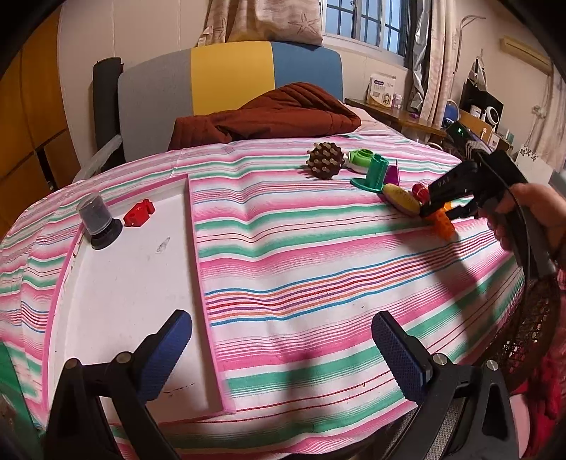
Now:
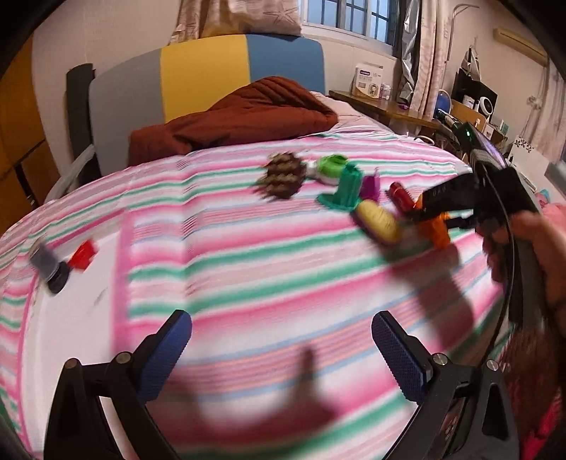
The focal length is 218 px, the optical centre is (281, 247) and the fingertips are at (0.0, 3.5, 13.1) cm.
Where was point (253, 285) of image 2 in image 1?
[310, 233]
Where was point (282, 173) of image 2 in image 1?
[325, 158]
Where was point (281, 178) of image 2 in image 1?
[324, 161]
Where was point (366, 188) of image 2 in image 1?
[389, 176]
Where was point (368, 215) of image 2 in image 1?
[393, 193]
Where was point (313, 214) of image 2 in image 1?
[350, 191]
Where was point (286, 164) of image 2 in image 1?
[328, 150]
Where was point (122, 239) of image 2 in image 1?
[185, 199]
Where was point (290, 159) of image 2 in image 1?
[332, 147]
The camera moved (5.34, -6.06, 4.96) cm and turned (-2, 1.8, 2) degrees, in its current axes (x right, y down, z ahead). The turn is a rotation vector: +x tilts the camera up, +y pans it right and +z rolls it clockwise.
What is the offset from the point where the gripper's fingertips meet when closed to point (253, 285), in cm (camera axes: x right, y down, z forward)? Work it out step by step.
In image 1: (310, 233)
Lens distortion: small
Without the rotation = (310, 233) rotated by (2, -1.8, -2) degrees = (302, 225)
Shift in y = 225 − 285 = -60 px
Pixels from centre = 225 − 247 = -22 px
Depth = (focal length × move down − pixels from centre × move ahead) / shift = (218 × (-6.06) − (-22) × 4.96) / (-60) = (-1321.08 − (-109.12)) / (-60) = -1211.96 / (-60) = 20.2 cm
Right of the camera = (x − centre x) × depth / focal length = (253 − 281) × 20.2 / 218 = -2.6 cm
Down from the camera = (y − centre y) × depth / focal length = (285 − 247) × 20.2 / 218 = 3.5 cm
Offset = (right, down, depth) − fingertips = (-2.6, 3.5, 20.2) − (0.0, 3.5, 13.1) = (-2.6, 0.0, 7.1) cm
Would the fingertips close on that exact spot? no
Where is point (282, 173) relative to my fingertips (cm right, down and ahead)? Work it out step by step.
In image 1: (325, 158)
Lens distortion: too large to triangulate
Estimated depth ≈ 27.1 cm
Right of the camera ≈ 0.2 cm
Down from the camera ≈ -9.6 cm
Offset = (right, down, depth) − fingertips = (0.2, -9.6, 27.1) − (0.0, 3.5, 13.1) = (0.2, -13.1, 14.0) cm
Would the fingertips close on that exact spot? no
